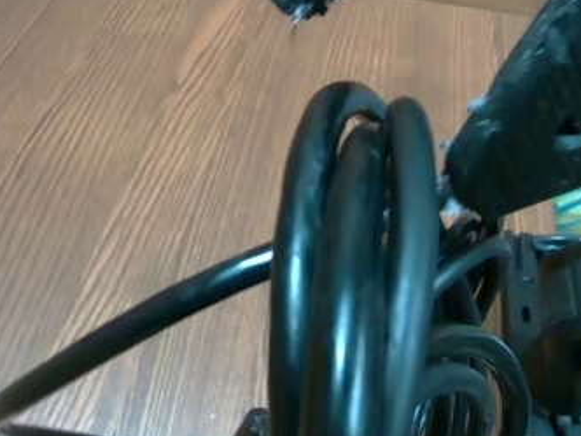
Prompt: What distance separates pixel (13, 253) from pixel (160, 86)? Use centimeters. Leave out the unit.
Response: 25.2

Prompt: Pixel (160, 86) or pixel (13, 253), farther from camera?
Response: pixel (160, 86)

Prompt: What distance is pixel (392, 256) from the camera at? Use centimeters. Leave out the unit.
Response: 6.9

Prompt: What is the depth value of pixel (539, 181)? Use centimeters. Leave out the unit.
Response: 8.5

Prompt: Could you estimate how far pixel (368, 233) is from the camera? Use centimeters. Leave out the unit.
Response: 6.9

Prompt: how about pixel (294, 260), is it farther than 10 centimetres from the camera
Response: no

